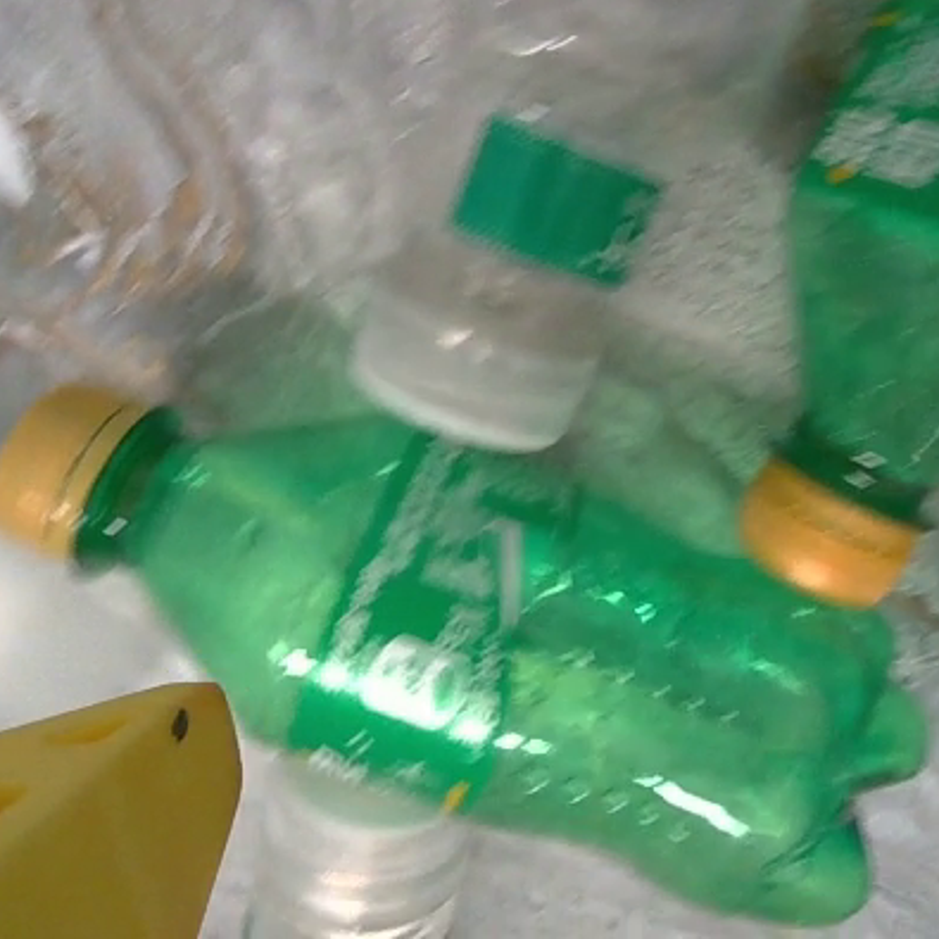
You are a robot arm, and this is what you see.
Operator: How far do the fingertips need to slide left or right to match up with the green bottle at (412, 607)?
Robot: 3.0 cm to the left.
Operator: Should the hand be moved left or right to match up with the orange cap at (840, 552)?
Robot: Right.
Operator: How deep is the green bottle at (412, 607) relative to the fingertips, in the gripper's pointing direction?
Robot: Approx. 4.1 cm.
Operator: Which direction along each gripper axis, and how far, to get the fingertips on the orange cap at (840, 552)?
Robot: 3.7 cm to the right / 2.1 cm down / 5.7 cm forward.
